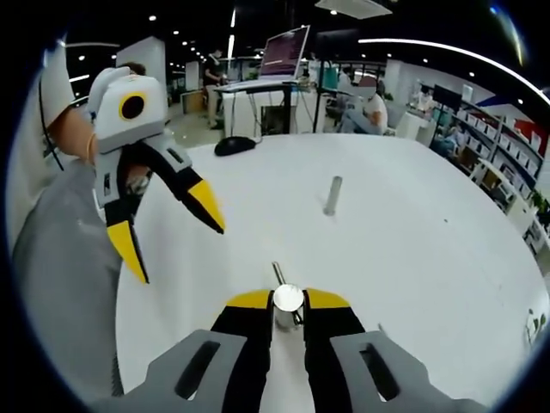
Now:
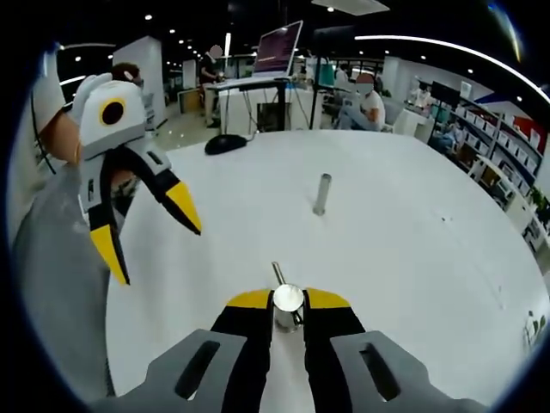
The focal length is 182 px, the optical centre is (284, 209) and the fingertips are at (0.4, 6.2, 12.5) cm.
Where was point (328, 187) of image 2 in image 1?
[338, 189]
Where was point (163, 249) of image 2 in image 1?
[176, 247]
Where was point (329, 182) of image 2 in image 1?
[340, 184]
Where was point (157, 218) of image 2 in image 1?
[167, 216]
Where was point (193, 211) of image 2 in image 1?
[216, 209]
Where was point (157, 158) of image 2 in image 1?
[177, 156]
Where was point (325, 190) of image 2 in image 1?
[336, 192]
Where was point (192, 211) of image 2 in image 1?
[215, 209]
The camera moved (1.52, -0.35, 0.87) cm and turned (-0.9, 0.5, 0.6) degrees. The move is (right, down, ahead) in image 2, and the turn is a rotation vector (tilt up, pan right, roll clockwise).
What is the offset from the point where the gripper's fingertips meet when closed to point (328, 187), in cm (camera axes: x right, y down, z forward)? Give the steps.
Same point in image 1: (338, 189)
Lens distortion: small
Corrected for the turn = (338, 189) rotated by (0.9, -0.5, -0.6) degrees = (336, 186)
Shift in x = 336 - 328 = 8 px, too small to triangulate
Estimated depth ≈ 23.7 cm
Right of the camera = (x - centre x) × depth / focal length = (328 - 284) × 23.7 / 182 = 5.7 cm
Down from the camera = (y - centre y) × depth / focal length = (187 - 209) × 23.7 / 182 = -2.9 cm
From the fingertips = (right, down, depth) - fingertips = (5.7, -2.9, 23.7) - (0.4, 6.2, 12.5) = (5.3, -9.1, 11.2) cm
Between the fingers? no
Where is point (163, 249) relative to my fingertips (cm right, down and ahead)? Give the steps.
Same point in image 1: (176, 247)
Lens distortion: too large to triangulate
Estimated depth ≈ 20.1 cm
Right of the camera ≈ -16.2 cm
Down from the camera ≈ 5.3 cm
From the fingertips = (right, down, depth) - fingertips = (-16.2, 5.3, 20.1) - (0.4, 6.2, 12.5) = (-16.6, -0.9, 7.6) cm
Between the fingers? no
